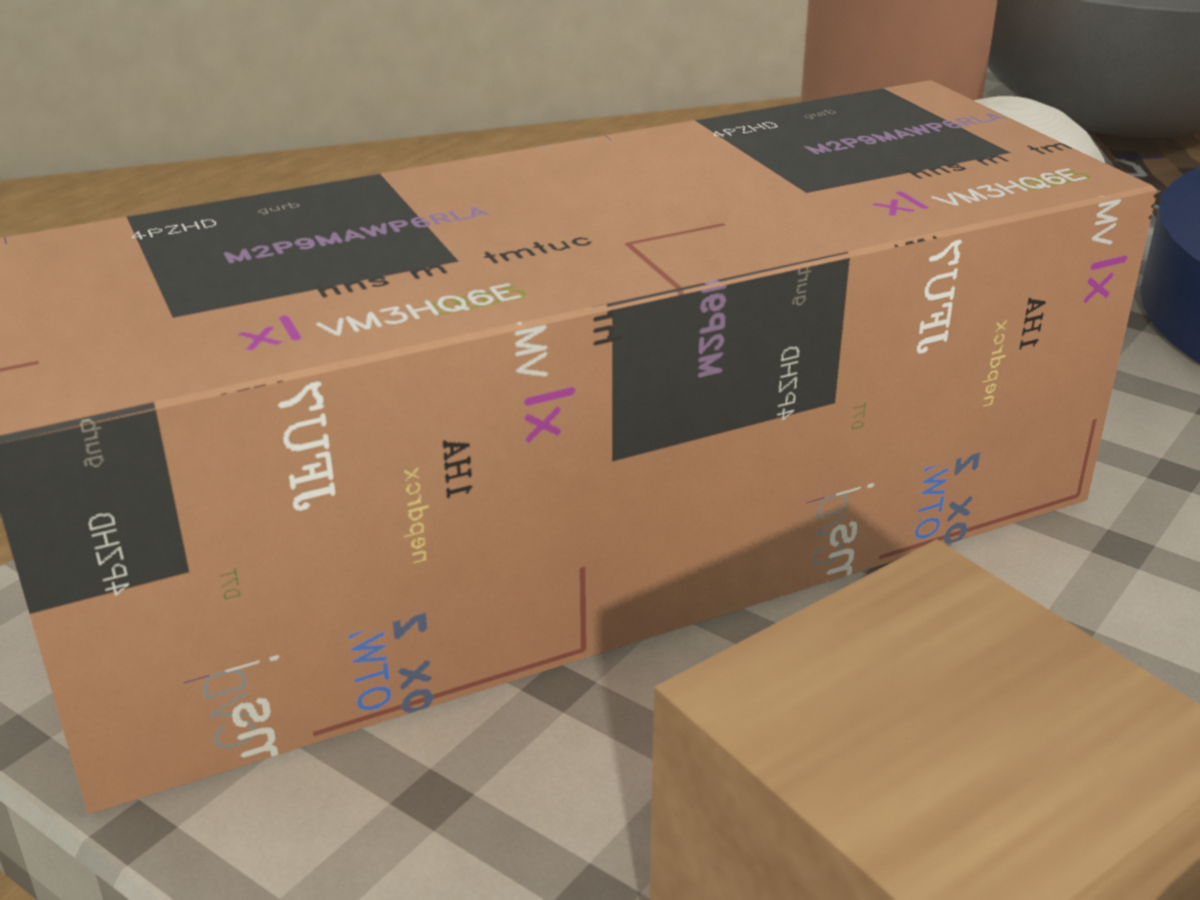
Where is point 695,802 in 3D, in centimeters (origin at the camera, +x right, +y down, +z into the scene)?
(1.2, 4.5, 17.7)

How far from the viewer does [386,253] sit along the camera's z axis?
0.777ft

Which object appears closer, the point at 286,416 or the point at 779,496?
the point at 286,416

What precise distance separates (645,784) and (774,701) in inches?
2.55

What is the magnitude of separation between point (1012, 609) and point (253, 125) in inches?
110.71

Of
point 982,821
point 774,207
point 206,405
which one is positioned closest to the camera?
point 982,821

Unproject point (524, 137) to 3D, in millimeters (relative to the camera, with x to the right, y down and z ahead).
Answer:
(-157, -651, 2914)

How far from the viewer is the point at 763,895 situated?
17.1 cm

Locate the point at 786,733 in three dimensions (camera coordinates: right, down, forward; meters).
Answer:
(0.023, 0.034, 0.169)

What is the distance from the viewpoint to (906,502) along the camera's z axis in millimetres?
274

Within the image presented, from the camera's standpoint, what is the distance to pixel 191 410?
0.650ft

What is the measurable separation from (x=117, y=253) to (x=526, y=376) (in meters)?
0.08

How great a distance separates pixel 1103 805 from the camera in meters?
0.16

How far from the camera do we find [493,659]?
247 millimetres

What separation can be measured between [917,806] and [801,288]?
10.2cm

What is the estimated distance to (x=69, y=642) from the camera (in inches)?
8.20

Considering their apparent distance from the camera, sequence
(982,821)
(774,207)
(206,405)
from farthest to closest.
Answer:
(774,207) > (206,405) > (982,821)

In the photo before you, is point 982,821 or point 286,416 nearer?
point 982,821

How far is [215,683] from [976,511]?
15.3cm

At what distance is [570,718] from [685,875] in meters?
0.06

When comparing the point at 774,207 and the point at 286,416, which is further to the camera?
the point at 774,207

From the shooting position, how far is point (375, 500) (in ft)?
0.72

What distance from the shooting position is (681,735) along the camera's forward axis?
0.571 feet
